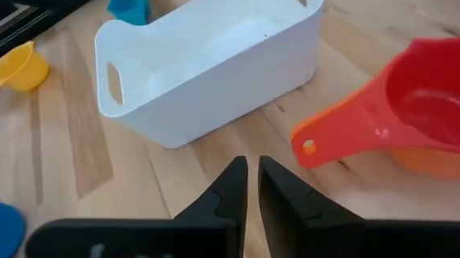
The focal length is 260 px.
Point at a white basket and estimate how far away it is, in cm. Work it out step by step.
Location: (233, 82)
Opposite edges: (97, 101), (321, 20)
Apparent size = √((321 - 97)² + (101 - 20)²) = 238 px
Physical size ≈ 18.5 cm
Distance from the camera = focal length · physical size / apparent size = 260 · 18.5 / 238 = 20.2 cm
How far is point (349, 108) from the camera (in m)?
0.16
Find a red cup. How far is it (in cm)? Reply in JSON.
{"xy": [429, 109], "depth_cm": 18.8}
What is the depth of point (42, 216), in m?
0.28
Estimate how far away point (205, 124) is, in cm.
24.0
